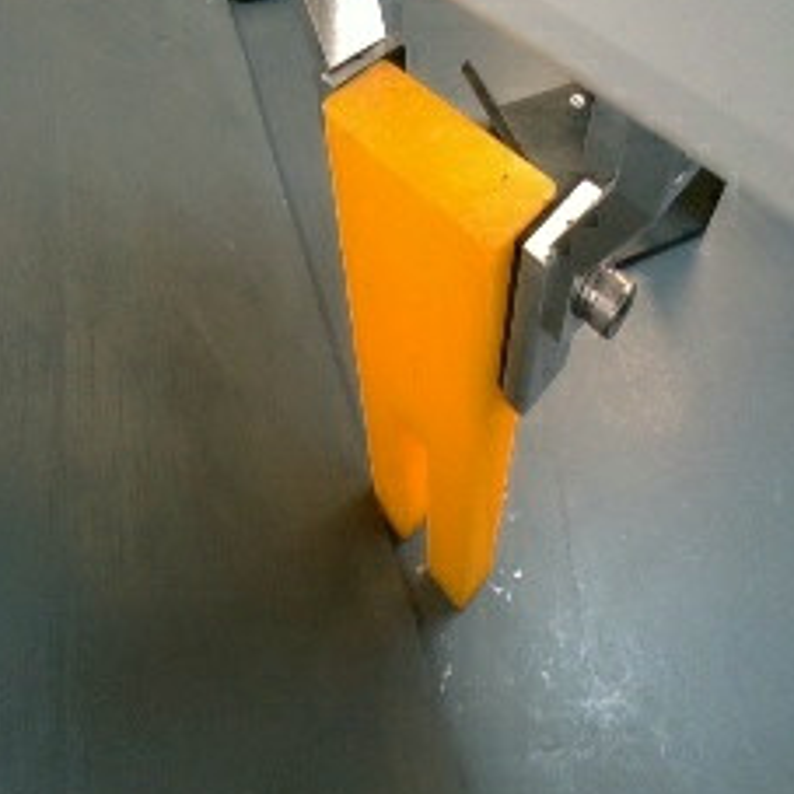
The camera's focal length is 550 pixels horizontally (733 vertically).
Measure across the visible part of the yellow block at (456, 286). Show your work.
Actual span ≈ 13.2 cm
Edge pixels: (431, 96), (493, 550)
Span in the image = √((493 - 431)² + (550 - 96)²) = 458 px
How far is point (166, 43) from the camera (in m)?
0.307
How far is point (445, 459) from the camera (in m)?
0.167
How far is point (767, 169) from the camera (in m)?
0.065
